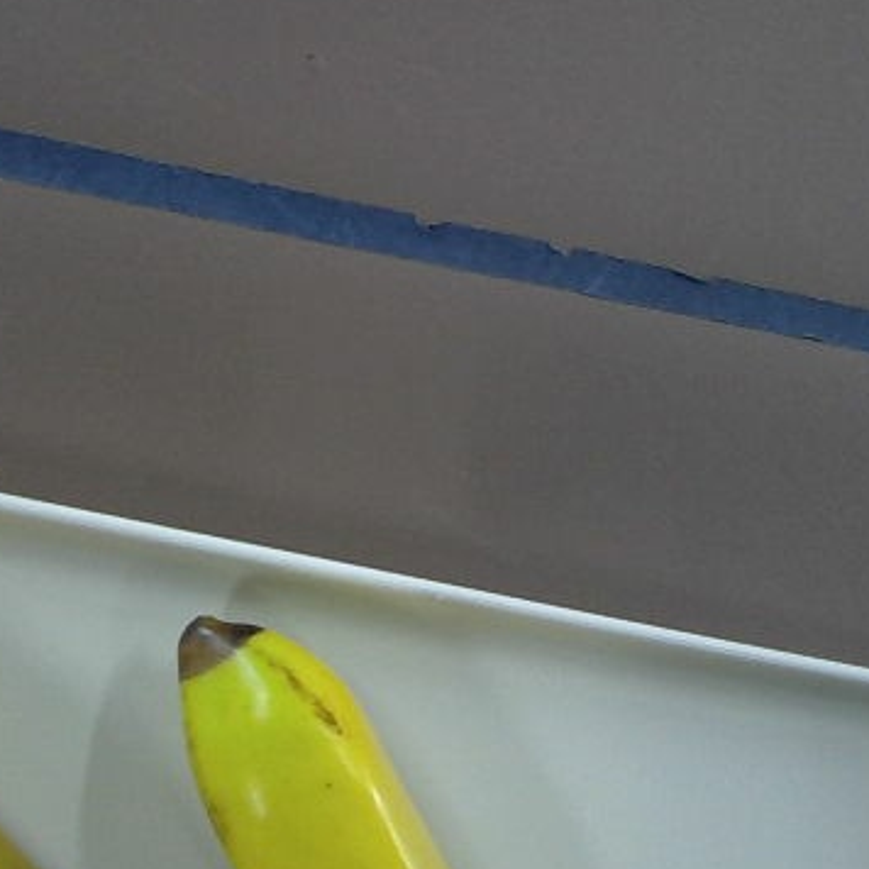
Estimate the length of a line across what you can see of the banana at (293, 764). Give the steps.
Real size ≈ 3.2 cm
Endpoints: (209, 810), (370, 724)
Apparent size = √((370 - 209)² + (810 - 724)²) = 183 px
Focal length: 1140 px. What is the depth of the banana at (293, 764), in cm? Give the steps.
Depth = focal length × real size / apparent size = 1140 × 3.2 / 183 = 19.9 cm
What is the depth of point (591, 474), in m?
0.249
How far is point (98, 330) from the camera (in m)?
0.229
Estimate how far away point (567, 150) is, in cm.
25.4
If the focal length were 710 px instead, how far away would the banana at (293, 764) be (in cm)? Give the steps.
Depth = focal length × real size / apparent size = 710 × 3.2 / 183 = 12.4 cm
